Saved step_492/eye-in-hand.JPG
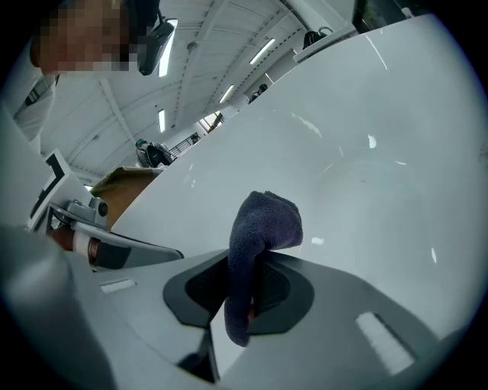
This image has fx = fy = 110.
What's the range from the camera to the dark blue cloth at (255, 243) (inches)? Approximately 3.0 inches.
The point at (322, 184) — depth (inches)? Approximately 18.0 inches.
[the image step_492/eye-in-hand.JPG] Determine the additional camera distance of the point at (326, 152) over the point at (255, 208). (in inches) Approximately 15.0 inches.
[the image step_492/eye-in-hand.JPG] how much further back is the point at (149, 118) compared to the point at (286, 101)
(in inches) Approximately 80.0 inches.
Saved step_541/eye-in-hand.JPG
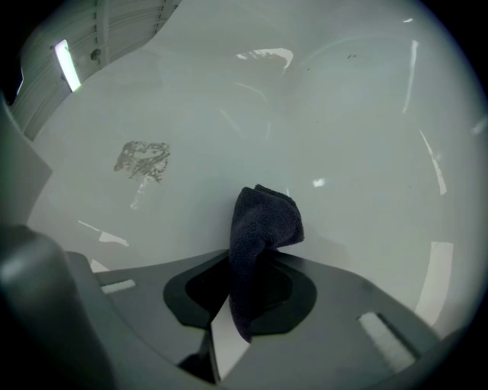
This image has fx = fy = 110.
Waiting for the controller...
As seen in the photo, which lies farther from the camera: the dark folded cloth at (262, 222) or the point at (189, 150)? The point at (189, 150).
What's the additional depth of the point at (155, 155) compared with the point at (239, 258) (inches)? Approximately 1.0 inches.
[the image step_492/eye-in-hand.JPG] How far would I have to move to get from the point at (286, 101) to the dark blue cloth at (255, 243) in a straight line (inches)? Approximately 27.4 inches.
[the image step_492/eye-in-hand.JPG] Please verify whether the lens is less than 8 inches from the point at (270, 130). Nope.
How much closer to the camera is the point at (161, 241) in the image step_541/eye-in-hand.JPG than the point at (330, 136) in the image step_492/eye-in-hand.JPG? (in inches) 13.9 inches.
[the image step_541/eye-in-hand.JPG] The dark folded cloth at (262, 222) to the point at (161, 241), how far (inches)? Approximately 3.8 inches.
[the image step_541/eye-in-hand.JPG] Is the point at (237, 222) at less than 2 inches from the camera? Nope.
